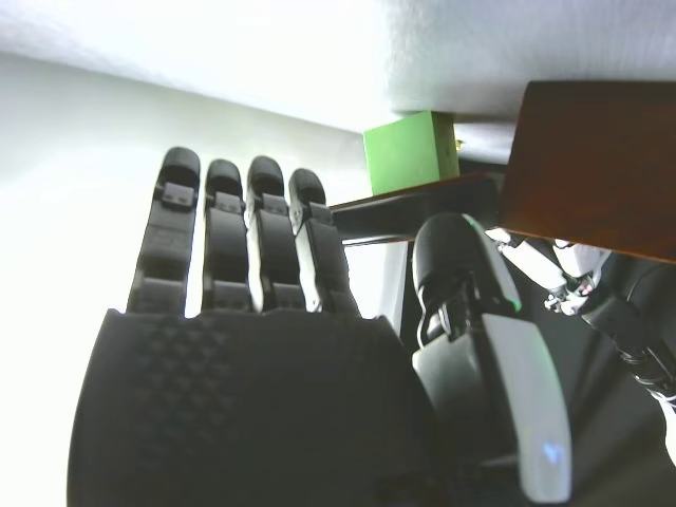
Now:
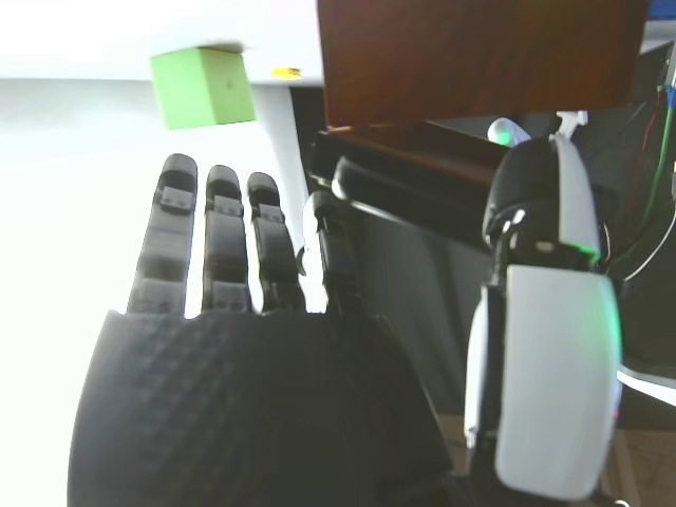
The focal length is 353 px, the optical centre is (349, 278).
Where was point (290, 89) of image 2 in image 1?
hidden
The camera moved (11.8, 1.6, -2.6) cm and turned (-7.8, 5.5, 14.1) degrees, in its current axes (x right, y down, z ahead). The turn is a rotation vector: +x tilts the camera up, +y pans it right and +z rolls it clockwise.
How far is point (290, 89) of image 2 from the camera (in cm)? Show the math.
Same point in image 1: hidden, so can't triangulate
Depth by eye ≈ 69.2 cm
